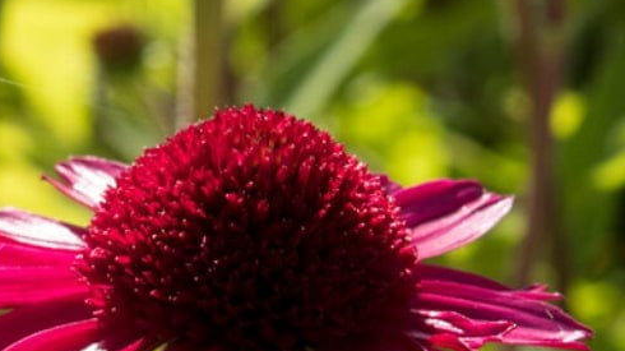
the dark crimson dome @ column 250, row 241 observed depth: 37.7 centimetres
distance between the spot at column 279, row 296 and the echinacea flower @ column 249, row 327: 0.5 centimetres
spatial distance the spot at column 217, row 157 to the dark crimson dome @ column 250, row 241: 1.2 centimetres
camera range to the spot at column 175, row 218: 37.9 centimetres
